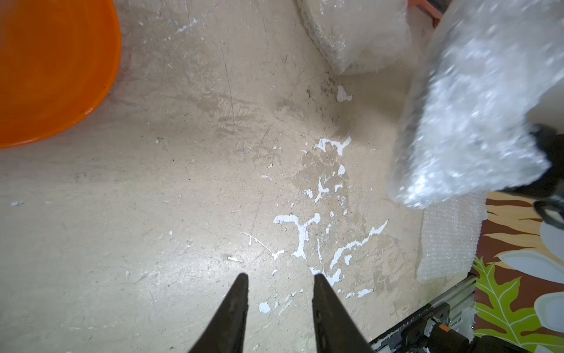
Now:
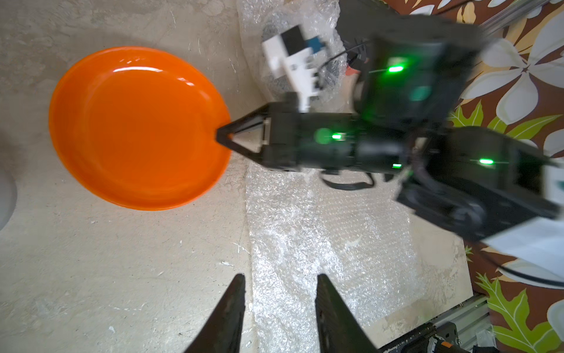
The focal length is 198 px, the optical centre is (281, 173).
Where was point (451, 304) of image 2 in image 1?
[449, 285]
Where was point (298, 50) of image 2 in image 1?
moved
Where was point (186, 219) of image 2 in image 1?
[178, 202]
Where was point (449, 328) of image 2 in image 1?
[444, 309]
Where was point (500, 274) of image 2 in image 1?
[498, 260]
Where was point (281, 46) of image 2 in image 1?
moved
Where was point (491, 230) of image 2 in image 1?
moved
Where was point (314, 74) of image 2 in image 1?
moved
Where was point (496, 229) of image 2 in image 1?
moved
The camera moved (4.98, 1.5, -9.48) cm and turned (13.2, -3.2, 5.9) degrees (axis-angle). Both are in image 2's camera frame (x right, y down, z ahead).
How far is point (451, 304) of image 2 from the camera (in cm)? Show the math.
In image 1: (449, 285)
Lens distortion: small, but non-square pixels can throw off triangulation
Depth by eye ≈ 50.3 cm
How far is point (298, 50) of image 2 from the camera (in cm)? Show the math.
In image 1: it moved, so can't triangulate
Depth by eye ≈ 21.3 cm
